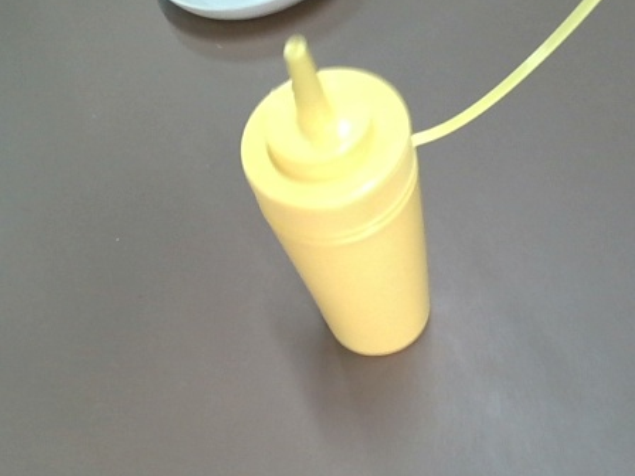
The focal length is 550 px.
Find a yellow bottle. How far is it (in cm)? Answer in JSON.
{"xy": [328, 150], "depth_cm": 17.8}
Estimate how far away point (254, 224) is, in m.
0.383
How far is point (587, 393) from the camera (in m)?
0.294
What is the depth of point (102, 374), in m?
0.365
